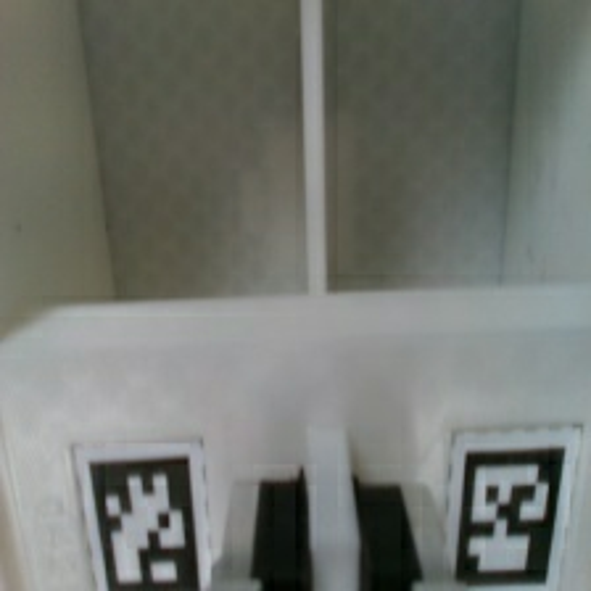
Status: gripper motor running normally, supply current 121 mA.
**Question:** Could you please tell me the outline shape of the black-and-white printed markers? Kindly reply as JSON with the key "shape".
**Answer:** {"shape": "rectangular"}

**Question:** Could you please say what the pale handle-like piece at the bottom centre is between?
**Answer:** Two black gripper fingers

**Question:** ok so point (80,170) and the white cabinet wall near (291,357), which one is further away from the camera in this shot
**Answer:** Point (80,170)

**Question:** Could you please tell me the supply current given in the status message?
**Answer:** 121 mA

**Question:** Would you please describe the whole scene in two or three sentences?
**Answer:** The photo looks into a pale, open drawer or box whose inside is split into two empty sections. Its white front face carries a black-and-white patterned marker on each side. Between them, at the bottom of the view, black gripper fingers are positioned around a pale handle-like piece.

**Question:** Give me the depth of point (125,296).
**Answer:** About 13.7 centimetres

**Question:** what depth is point (238,193) at
**Answer:** About 12.9 centimetres

